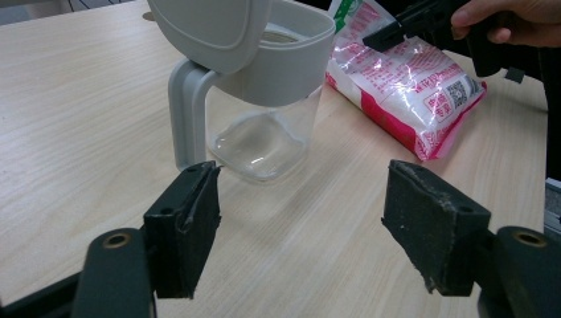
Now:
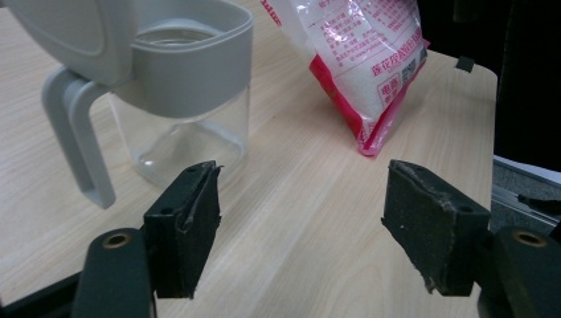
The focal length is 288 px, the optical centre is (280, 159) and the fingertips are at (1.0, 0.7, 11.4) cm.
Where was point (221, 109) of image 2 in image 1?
[294, 105]
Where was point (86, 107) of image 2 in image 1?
[205, 92]
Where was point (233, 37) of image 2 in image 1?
[317, 42]
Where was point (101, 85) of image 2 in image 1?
[219, 74]
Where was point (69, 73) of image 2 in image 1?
[191, 63]
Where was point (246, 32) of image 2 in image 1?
[328, 38]
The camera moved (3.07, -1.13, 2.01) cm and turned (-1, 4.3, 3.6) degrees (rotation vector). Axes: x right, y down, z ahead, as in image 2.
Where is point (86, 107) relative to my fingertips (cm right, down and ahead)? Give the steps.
Same point in image 1: (205, 92)
Lens distortion: small
With the camera's turn undone = (205, 92) rotated by (1, -4.3, -3.6) degrees = (177, 91)
Shift in x = 177 - 86 = 91 px
Pixels from centre = 177 - 280 = -103 px
Depth = (focal length * move right - pixels from centre * move ahead) / shift = (288 * 3.07 - (-103) * 2.01) / 91 = (884.16 - (-207.03)) / 91 = 1091.19 / 91 = 12.0 cm
Right of the camera = (x - centre x) * depth / focal length = (86 - 280) * 12.0 / 288 = -8.1 cm
Down from the camera = (y - centre y) * depth / focal length = (107 - 159) * 12.0 / 288 = -2.2 cm
From the fingertips = (right, down, depth) - fingertips = (-8.1, -2.2, 12.0) - (1.0, 0.7, 11.4) = (-9.1, -2.9, 0.6) cm
Is that point where the fingertips would close? no
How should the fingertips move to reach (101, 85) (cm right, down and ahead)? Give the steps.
Same point in image 1: (219, 74)
Lens distortion: small
With the camera's turn undone = (219, 74) rotated by (1, -4.3, -3.6) degrees = (190, 72)
Shift in x = 190 - 101 = 89 px
Pixels from centre = 190 - 280 = -90 px
Depth = (focal length * move right - pixels from centre * move ahead) / shift = (288 * 3.07 - (-90) * 2.01) / 89 = (884.16 - (-180.9)) / 89 = 1065.06 / 89 = 12.0 cm
Right of the camera = (x - centre x) * depth / focal length = (101 - 280) * 12.0 / 288 = -7.5 cm
Down from the camera = (y - centre y) * depth / focal length = (85 - 159) * 12.0 / 288 = -3.1 cm
From the fingertips = (right, down, depth) - fingertips = (-7.5, -3.1, 12.0) - (1.0, 0.7, 11.4) = (-8.5, -3.8, 0.6) cm
Is that point where the fingertips would close? no
